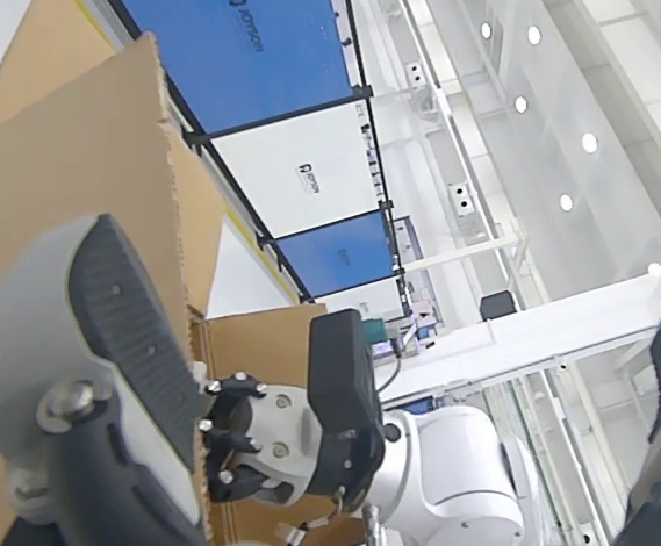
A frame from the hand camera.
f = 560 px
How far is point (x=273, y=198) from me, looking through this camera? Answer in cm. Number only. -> 400.7
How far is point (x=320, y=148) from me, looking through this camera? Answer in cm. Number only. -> 357.1
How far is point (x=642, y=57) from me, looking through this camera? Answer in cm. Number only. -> 500.1
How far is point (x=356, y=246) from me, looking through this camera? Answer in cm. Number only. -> 472.4
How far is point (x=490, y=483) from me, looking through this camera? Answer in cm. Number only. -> 39.6
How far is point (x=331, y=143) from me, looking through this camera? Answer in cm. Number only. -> 354.4
